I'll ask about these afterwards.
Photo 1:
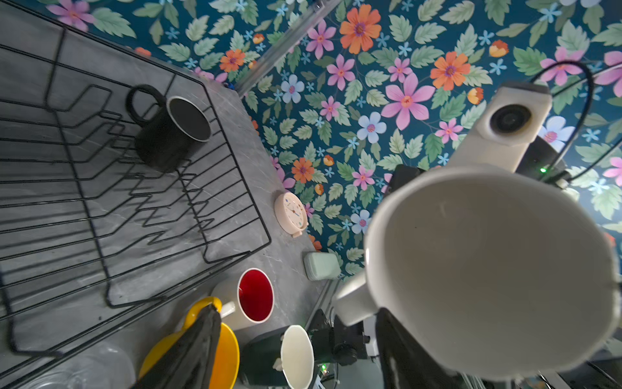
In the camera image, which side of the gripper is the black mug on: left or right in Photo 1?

left

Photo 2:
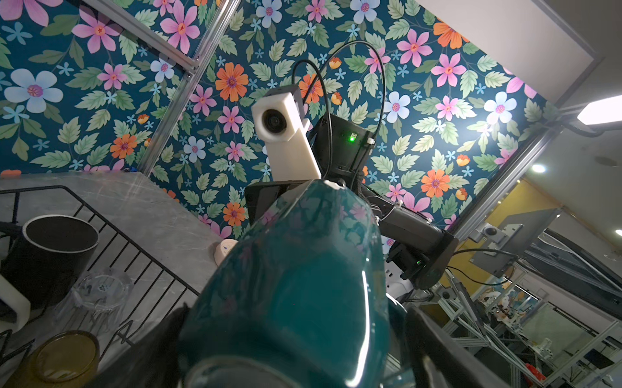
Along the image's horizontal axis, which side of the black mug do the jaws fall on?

right

